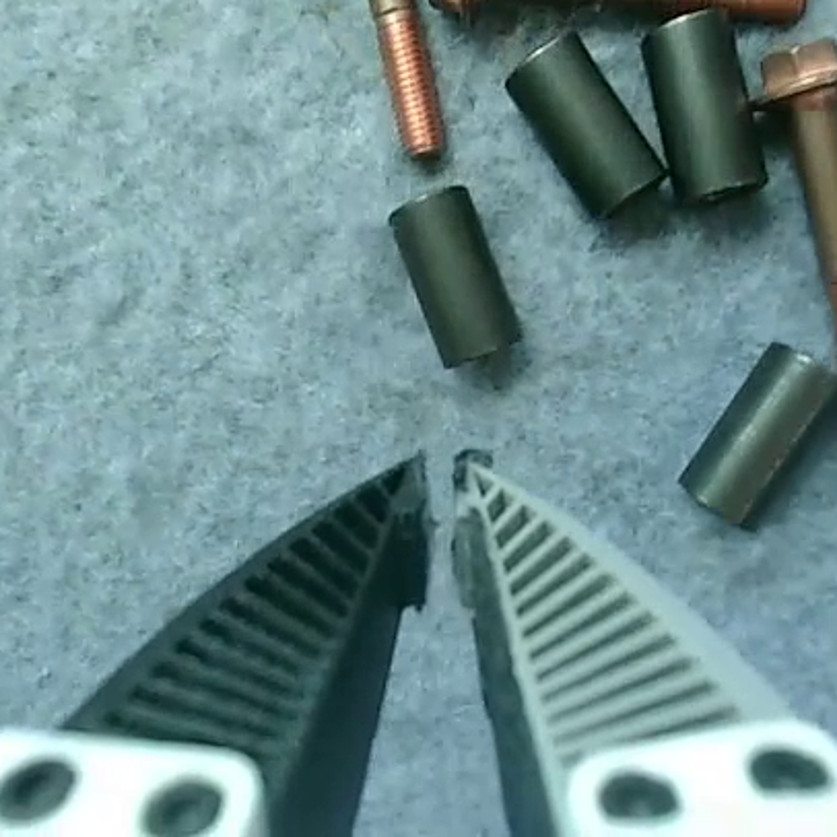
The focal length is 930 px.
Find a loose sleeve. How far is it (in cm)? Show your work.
Location: (456, 279)
Edge pixels: (423, 195), (486, 357)
Size in pixels = √((486 − 423)² + (357 − 195)²) = 174 px
Actual size ≈ 3.5 cm
Depth = focal length × actual size / size in pixels = 930 × 3.5 / 174 = 18.7 cm
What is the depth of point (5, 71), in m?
0.219
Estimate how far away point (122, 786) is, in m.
0.071
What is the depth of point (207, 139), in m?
0.211
